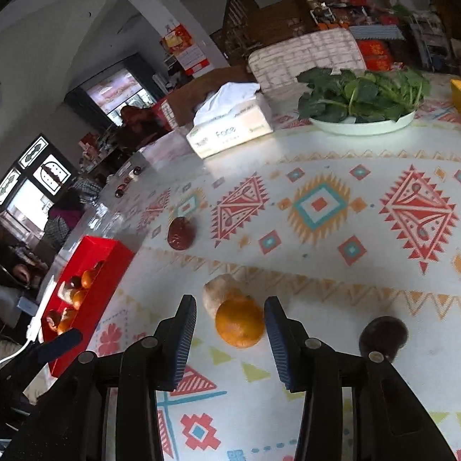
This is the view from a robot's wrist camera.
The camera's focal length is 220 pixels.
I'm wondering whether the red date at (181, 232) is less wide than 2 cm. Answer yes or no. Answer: no
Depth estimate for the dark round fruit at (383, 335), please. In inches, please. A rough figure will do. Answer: around 3 in
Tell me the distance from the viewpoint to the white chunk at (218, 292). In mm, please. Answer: around 145 mm
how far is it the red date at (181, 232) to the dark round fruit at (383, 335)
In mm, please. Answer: around 204 mm
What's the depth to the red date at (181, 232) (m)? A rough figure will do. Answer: around 0.23 m
